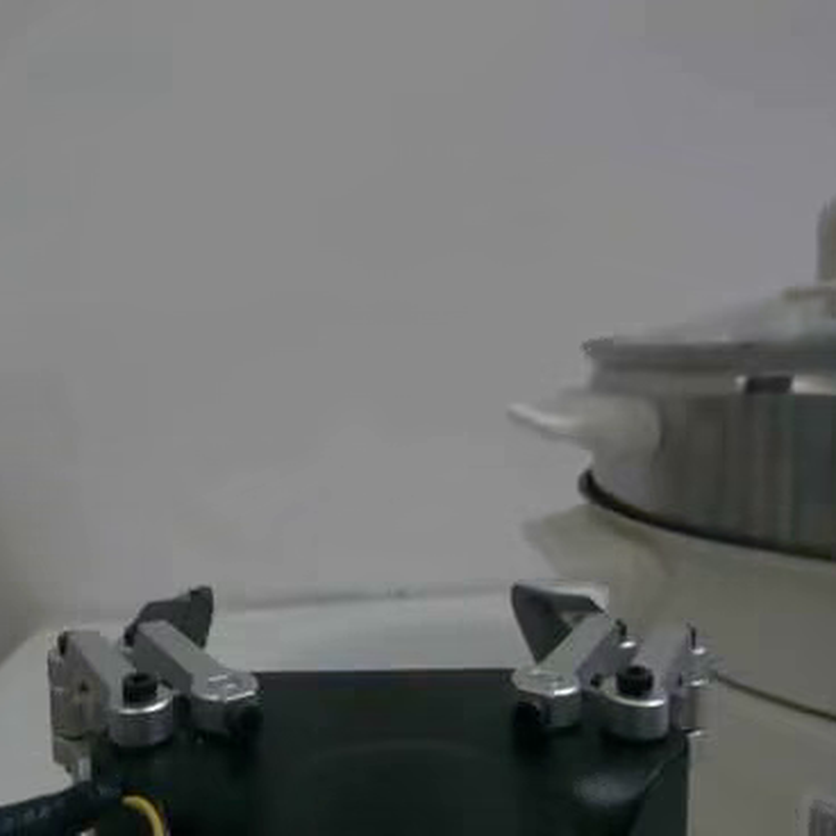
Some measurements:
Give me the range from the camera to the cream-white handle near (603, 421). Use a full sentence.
The distance from the camera to the cream-white handle near (603, 421) is 0.303 metres.
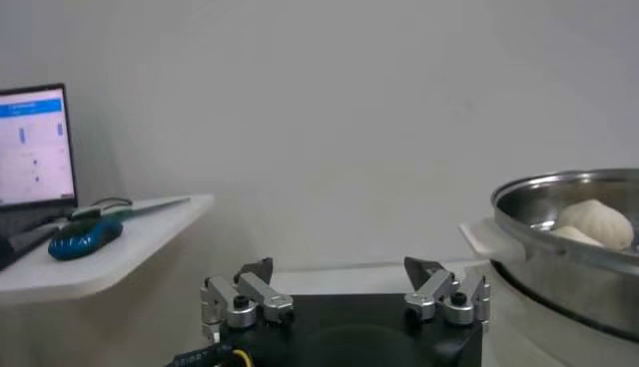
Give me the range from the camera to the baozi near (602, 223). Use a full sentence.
The distance from the camera to the baozi near (602, 223) is 0.385 metres.
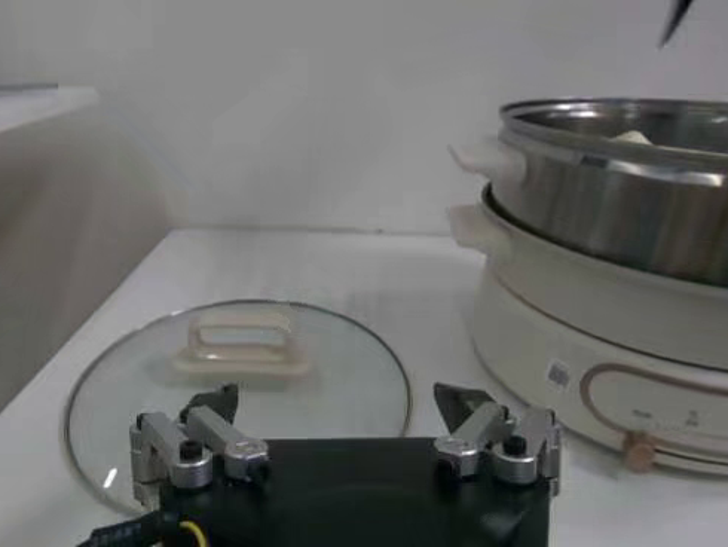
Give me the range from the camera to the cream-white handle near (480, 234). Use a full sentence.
The distance from the camera to the cream-white handle near (480, 234) is 0.383 metres.
